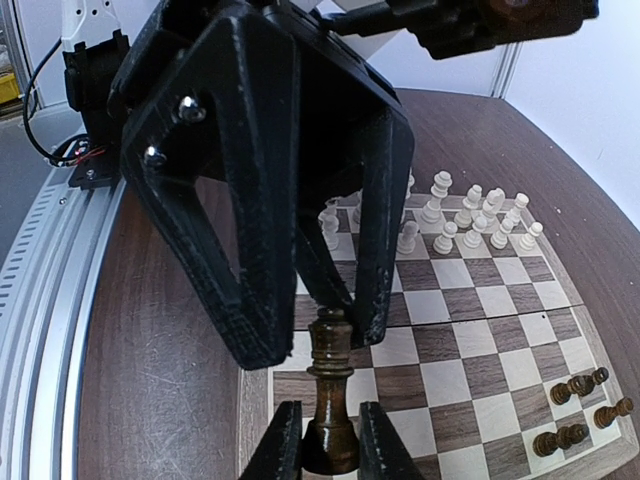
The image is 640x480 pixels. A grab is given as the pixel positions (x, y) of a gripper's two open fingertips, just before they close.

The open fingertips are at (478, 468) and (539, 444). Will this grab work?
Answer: No

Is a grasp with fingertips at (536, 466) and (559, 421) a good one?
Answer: Yes

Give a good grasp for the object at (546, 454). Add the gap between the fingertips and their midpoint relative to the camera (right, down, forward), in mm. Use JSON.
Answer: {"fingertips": [[525, 472], [569, 417]], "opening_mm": 53, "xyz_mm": [140, 128, 151]}

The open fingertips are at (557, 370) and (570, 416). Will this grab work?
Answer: Yes

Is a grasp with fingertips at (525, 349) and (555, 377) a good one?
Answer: No

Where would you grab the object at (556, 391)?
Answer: [[558, 418], [563, 368]]

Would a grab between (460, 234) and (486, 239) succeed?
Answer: Yes

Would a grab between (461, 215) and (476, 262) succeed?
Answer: No

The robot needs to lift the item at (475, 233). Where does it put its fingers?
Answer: [[457, 235], [489, 239]]

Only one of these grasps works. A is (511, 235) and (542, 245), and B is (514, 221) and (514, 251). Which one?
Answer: A

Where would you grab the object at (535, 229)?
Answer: [[525, 230], [529, 252]]

